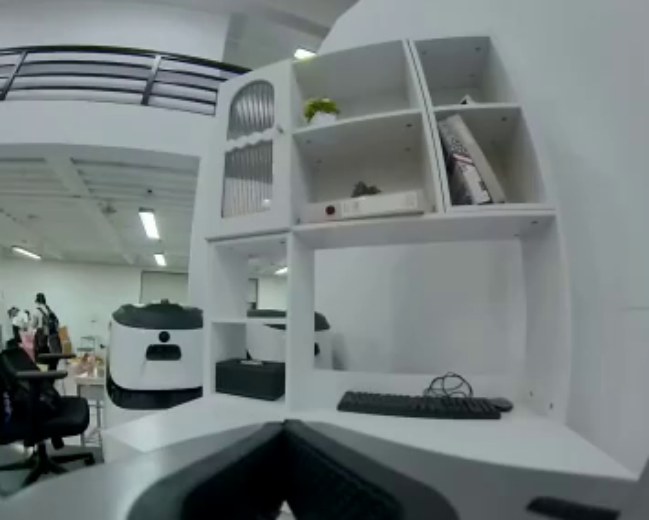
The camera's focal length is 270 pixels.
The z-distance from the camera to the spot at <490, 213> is 65.4 centimeters.
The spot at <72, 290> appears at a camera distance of 400.2 centimeters.
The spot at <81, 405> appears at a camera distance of 109.6 centimeters.
